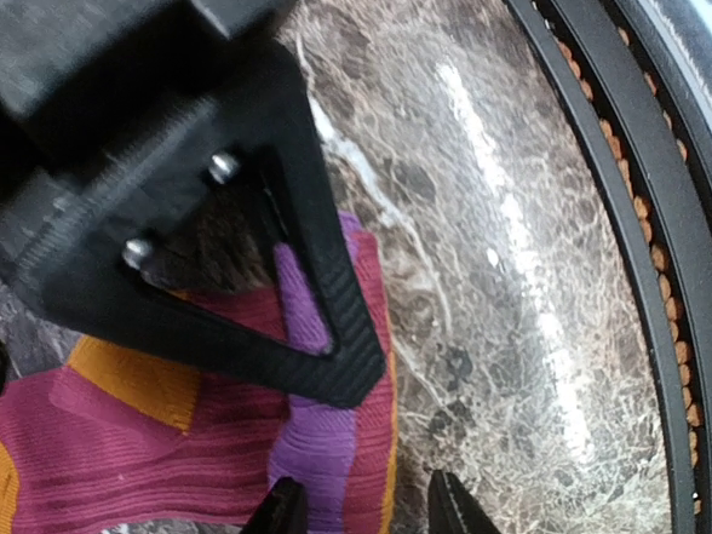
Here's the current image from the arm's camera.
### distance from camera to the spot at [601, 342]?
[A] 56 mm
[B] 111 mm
B

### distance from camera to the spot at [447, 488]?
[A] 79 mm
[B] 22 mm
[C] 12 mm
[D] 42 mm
A

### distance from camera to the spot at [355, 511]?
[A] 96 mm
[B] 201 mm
A

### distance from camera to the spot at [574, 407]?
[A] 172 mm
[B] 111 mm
B

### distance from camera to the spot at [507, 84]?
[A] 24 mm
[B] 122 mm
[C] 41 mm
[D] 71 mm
B

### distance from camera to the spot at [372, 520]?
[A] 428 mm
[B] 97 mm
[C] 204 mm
B

